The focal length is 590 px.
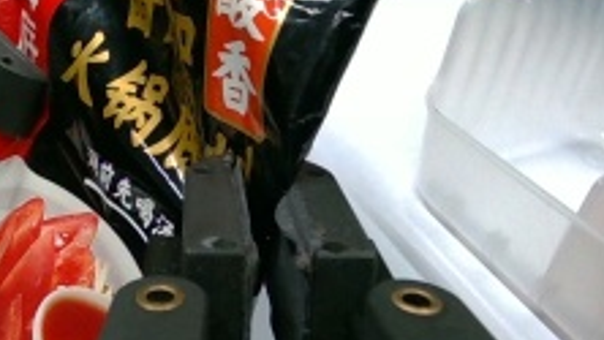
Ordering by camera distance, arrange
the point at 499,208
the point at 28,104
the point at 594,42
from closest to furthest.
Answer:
the point at 28,104 < the point at 499,208 < the point at 594,42

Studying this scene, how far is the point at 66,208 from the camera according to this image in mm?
152

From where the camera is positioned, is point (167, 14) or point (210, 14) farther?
point (167, 14)

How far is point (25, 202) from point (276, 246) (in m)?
0.096

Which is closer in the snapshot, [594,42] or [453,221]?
[453,221]

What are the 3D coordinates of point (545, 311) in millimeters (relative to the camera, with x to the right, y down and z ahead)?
(88, 52, 238)

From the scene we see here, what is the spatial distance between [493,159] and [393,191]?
0.066 meters

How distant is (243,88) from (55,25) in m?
0.084

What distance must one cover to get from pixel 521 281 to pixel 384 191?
2.86 inches

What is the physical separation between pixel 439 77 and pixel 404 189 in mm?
58

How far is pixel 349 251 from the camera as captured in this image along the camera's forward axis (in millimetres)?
80

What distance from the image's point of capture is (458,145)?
24.9cm

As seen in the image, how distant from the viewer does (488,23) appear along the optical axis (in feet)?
0.868

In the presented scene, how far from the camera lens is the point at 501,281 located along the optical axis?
0.256m

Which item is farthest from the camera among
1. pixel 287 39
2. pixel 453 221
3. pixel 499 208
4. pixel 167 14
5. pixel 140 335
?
pixel 453 221

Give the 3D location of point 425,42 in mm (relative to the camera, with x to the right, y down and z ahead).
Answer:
(83, -89, 430)

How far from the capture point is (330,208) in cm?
9.1

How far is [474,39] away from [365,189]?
0.268 ft

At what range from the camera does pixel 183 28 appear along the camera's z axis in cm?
11.9

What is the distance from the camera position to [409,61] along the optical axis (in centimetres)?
40.3

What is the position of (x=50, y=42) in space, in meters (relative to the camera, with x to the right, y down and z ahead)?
(-0.070, -0.036, 0.156)

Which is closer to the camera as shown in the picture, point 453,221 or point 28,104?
point 28,104

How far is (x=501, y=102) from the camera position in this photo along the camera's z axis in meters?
0.298
